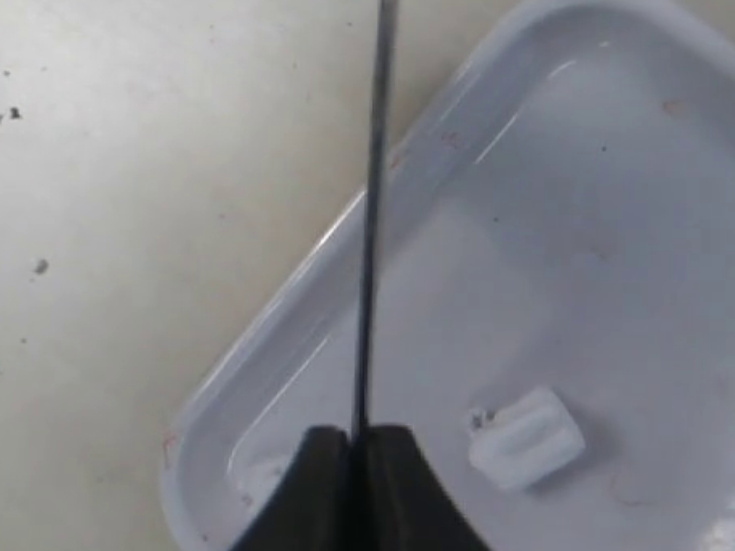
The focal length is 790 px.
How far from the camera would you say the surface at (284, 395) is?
roughly 228mm
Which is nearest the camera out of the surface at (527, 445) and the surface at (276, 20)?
the surface at (527, 445)
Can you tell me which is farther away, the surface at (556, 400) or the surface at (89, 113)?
the surface at (89, 113)
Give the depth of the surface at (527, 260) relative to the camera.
roughly 213mm
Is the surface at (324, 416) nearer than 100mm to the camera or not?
nope
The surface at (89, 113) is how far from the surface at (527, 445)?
roughly 167mm
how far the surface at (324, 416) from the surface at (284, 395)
roughly 13mm
